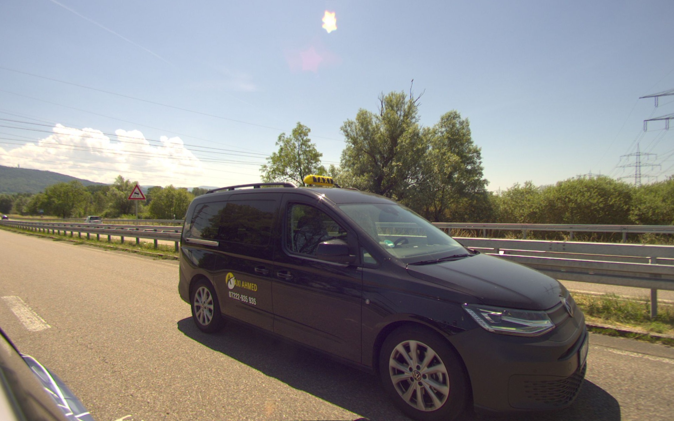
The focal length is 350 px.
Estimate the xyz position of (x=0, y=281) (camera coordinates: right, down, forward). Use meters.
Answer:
(-7.76, 1.64, 8.19)

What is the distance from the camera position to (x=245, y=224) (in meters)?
5.87

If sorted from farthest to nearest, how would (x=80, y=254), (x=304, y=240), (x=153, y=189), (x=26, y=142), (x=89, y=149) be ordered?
1. (x=153, y=189)
2. (x=89, y=149)
3. (x=26, y=142)
4. (x=80, y=254)
5. (x=304, y=240)

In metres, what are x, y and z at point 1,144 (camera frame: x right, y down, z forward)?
(-34.42, -6.61, 36.55)

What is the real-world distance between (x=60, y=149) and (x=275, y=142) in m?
25.0

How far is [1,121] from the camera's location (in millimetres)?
27023

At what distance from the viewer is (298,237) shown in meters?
5.41

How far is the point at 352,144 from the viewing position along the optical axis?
3733 centimetres

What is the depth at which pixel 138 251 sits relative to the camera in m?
14.2

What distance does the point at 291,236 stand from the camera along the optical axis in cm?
567

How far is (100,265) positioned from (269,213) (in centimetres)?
787

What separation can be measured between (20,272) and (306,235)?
9.04m

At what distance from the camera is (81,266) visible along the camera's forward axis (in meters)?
10.6

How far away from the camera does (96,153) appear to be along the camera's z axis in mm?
44331

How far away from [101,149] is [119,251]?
33619 mm

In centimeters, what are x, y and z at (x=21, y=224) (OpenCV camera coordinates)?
(-3678, 178, 4156)

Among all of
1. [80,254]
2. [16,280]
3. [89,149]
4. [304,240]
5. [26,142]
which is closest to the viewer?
[304,240]

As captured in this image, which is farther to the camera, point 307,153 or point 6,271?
point 307,153

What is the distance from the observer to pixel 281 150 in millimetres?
39959

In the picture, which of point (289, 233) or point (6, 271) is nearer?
point (289, 233)

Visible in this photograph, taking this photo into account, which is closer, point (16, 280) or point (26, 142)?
point (16, 280)

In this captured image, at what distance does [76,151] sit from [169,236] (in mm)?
47423

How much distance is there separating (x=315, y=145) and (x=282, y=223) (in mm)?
37305
